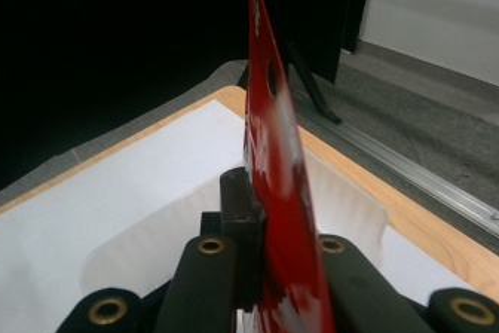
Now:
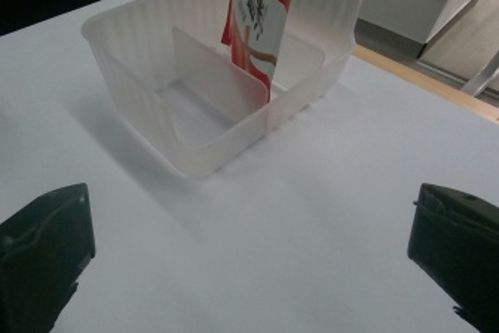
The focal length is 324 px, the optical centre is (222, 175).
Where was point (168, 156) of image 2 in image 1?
out of view
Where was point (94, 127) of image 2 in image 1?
hidden
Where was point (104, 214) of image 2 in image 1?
out of view
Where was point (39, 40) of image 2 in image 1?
[77, 196]
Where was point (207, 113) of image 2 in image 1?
hidden
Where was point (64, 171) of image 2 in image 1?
out of view
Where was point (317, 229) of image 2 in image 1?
out of view
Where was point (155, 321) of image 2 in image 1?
out of view
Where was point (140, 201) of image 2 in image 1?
out of view
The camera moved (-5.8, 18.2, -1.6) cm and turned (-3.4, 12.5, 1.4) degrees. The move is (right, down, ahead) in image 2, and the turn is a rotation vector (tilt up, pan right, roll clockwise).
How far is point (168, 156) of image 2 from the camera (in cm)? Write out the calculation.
Same point in image 1: out of view, so can't triangulate
Depth ≈ 27.5 cm
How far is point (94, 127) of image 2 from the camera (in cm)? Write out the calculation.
Same point in image 1: hidden, so can't triangulate
Depth ≈ 31.6 cm
